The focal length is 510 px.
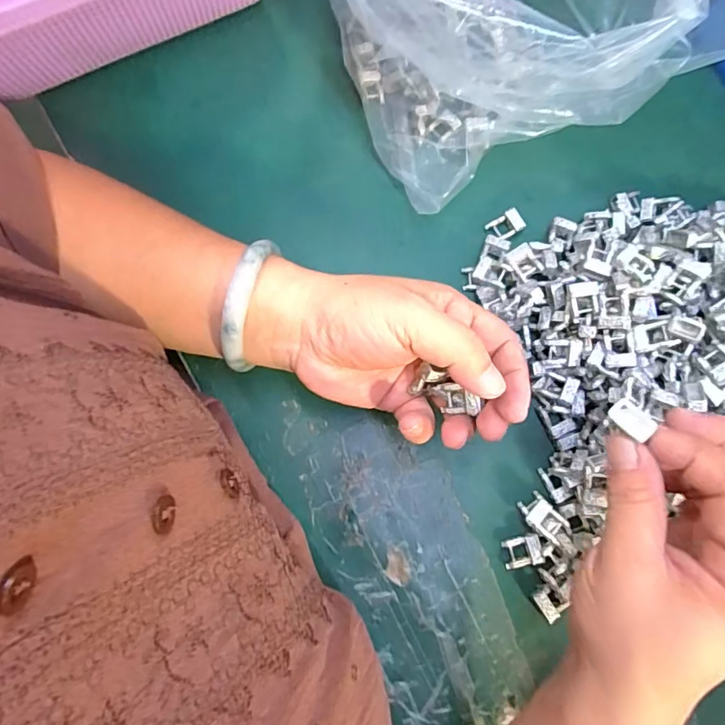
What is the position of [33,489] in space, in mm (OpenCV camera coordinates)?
(-91, 35, 149)

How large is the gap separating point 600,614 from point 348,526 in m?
0.149

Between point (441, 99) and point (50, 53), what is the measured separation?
0.811ft

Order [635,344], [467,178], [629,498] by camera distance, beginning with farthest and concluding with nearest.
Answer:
[467,178]
[635,344]
[629,498]

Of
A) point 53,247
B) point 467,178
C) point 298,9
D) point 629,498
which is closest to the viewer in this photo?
point 629,498

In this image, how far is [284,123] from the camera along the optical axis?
35.2cm

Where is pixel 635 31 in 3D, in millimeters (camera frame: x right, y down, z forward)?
(140, -170, 250)

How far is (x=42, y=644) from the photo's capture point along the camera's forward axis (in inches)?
5.60

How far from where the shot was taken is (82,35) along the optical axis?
1.021 feet

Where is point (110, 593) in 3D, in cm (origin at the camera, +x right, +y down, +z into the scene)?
(-7.3, 6.7, 15.6)

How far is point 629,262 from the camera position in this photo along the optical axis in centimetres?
29.0

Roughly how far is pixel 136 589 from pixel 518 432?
22.7cm

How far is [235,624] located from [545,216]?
0.302m

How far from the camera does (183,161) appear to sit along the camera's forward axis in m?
0.355

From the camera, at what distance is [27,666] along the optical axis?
139 mm

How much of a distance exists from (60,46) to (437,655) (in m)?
0.422

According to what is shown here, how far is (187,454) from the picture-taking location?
0.647 feet

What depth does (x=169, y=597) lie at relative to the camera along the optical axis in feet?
0.569

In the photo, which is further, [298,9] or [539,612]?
[298,9]

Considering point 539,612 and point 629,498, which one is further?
point 539,612

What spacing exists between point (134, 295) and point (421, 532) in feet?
0.671

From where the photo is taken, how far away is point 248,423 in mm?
320

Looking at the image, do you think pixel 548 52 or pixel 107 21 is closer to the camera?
pixel 548 52
